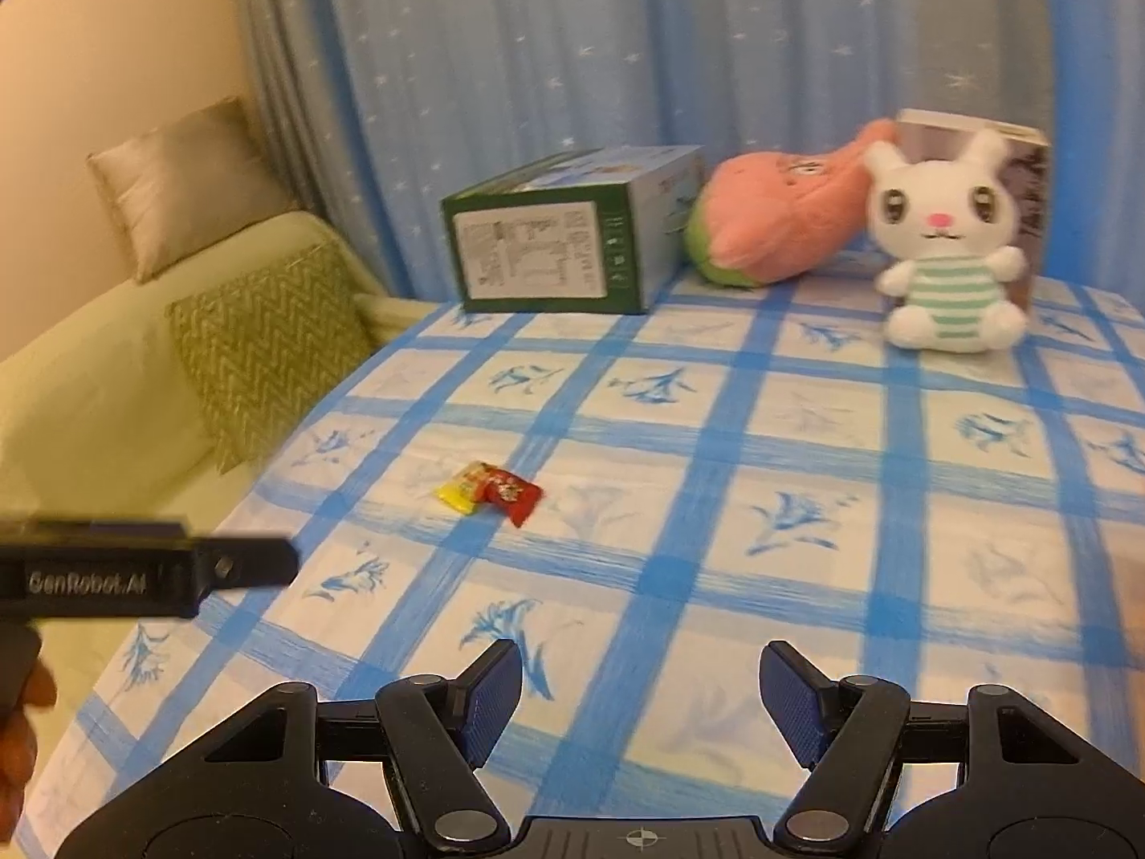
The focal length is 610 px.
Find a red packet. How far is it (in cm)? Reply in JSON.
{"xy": [506, 491], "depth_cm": 34.3}
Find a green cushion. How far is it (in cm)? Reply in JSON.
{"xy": [265, 343], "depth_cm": 97.8}
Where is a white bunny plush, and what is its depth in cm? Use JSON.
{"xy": [943, 216], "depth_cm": 37.2}
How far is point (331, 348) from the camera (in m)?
1.093
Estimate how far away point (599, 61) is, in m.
0.691
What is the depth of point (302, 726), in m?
0.072
